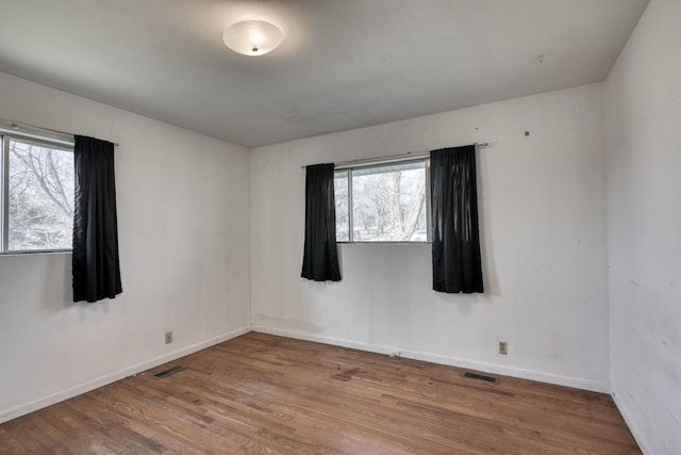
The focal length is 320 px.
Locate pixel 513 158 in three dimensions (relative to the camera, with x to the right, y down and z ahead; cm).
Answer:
(158, -63, 296)

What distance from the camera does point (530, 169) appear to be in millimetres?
2896

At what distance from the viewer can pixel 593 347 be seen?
8.75 ft

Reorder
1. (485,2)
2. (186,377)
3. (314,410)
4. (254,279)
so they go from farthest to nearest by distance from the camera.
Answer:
(254,279) → (186,377) → (314,410) → (485,2)

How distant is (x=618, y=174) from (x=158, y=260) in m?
4.12

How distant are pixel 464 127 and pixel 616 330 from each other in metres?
2.09

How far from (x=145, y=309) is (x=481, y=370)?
3.33 metres

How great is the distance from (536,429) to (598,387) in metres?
0.94

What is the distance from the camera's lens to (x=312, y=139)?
4062 mm

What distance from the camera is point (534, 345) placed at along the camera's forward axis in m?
2.87

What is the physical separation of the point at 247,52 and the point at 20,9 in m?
1.16

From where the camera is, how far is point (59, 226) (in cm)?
267

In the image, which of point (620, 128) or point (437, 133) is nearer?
point (620, 128)

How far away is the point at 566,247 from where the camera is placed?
2758 mm

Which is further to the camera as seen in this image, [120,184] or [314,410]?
[120,184]

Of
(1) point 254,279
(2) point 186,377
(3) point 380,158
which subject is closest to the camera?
(2) point 186,377

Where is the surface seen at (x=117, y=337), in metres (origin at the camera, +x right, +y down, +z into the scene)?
(-2.07, 1.02, 3.00)

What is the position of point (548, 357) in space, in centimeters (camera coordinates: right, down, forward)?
(181, 113, 282)

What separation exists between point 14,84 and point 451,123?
11.9 feet

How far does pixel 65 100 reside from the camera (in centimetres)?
268

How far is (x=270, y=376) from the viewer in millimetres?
3035

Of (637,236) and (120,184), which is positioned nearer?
(637,236)

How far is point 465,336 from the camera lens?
3143 mm
